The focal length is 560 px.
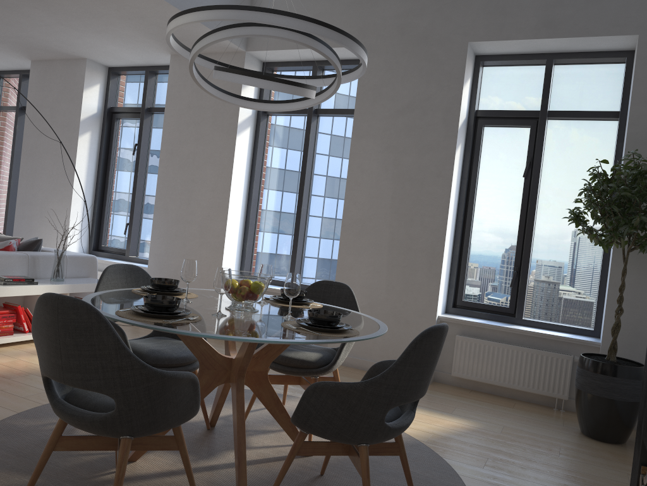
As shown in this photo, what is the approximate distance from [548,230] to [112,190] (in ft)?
17.2

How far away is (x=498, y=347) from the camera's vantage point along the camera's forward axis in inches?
186

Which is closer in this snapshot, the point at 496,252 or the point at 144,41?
the point at 496,252

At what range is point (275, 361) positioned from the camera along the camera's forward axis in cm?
334

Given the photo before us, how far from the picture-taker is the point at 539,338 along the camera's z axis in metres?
4.69

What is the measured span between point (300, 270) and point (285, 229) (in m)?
0.48

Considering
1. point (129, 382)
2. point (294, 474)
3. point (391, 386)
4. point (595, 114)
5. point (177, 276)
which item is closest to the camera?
point (129, 382)

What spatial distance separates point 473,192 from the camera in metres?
5.22

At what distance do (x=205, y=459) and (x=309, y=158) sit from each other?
12.2 ft

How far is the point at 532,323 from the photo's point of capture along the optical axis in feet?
16.0

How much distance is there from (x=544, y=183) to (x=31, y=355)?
452 cm

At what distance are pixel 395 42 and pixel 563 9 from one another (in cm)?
142

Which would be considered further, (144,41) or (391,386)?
(144,41)

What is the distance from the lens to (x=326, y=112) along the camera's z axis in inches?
231

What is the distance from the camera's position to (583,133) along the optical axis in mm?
4885

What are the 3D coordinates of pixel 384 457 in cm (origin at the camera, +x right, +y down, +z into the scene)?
(34, 119, 312)

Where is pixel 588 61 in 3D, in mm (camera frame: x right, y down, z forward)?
(2295, -1567, 4851)

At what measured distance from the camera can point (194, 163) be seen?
6.07 m

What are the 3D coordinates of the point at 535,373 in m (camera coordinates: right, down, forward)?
(1.74, 1.06, 4.59)

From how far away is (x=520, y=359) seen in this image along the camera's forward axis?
15.2 feet

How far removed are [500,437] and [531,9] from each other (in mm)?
3408

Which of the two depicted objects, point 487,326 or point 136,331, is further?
point 136,331

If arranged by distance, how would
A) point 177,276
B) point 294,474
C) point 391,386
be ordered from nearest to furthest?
point 391,386 → point 294,474 → point 177,276
